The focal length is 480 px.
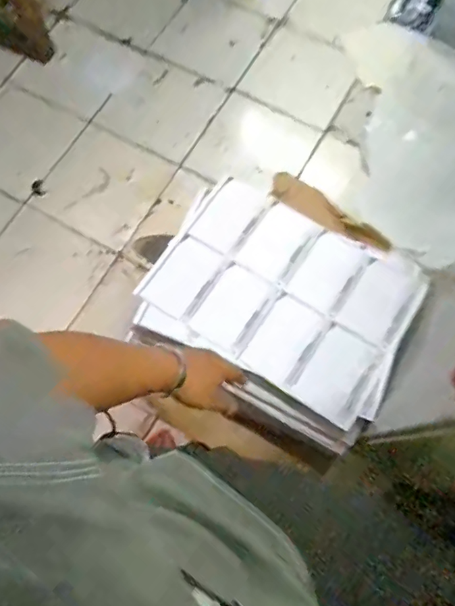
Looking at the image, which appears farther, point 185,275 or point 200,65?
point 200,65

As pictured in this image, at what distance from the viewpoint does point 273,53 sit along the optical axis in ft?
4.21

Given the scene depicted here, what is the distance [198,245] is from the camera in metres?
0.87

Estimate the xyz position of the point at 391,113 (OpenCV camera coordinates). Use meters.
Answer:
(0.428, -0.493, 1.239)

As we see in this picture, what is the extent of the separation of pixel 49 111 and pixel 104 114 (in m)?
0.14

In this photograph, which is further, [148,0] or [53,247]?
[148,0]

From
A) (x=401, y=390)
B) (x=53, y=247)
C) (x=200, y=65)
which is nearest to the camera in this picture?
(x=401, y=390)

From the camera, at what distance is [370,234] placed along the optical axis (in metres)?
1.15

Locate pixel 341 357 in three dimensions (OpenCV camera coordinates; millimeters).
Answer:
(195, 93, 817)

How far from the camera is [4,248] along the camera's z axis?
45.66 inches

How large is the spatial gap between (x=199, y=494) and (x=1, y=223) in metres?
0.97

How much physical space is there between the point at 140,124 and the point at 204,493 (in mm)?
1048

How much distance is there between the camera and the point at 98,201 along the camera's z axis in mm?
1218

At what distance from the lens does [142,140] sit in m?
1.25

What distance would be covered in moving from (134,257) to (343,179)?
0.57 m

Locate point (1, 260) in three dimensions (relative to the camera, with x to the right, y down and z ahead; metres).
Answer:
(-0.541, -0.101, 1.141)

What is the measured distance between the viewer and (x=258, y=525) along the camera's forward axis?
48.6 centimetres

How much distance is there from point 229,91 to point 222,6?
0.27m

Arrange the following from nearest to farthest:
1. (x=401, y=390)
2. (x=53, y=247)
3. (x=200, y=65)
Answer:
(x=401, y=390), (x=53, y=247), (x=200, y=65)

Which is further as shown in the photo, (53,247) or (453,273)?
(53,247)

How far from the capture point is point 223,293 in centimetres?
85.1

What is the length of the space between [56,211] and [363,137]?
813 millimetres

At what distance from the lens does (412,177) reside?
120.1cm
